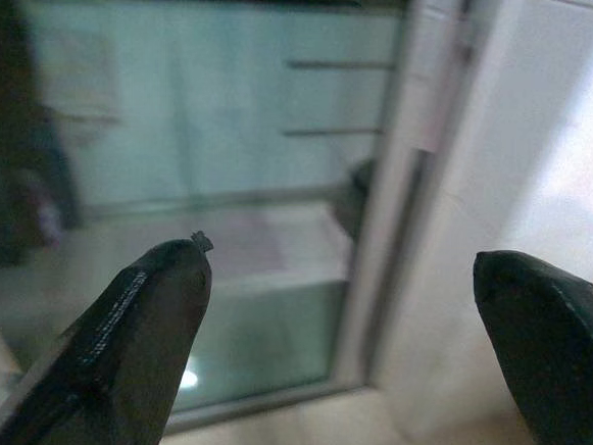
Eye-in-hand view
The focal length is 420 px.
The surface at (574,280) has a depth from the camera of 74 millimetres.
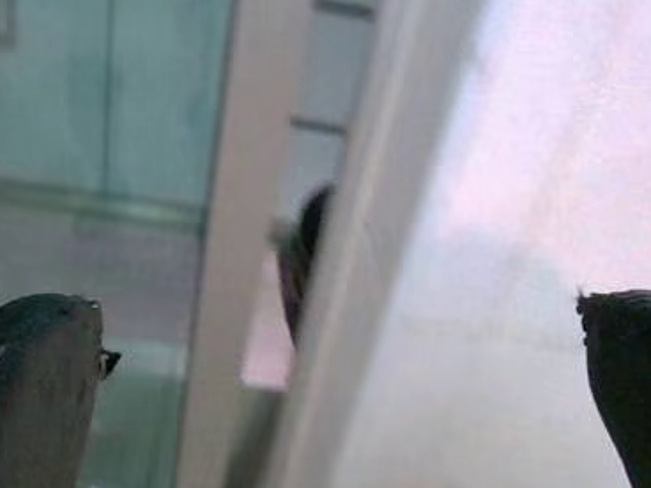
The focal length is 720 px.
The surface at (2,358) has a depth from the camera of 73 millimetres.
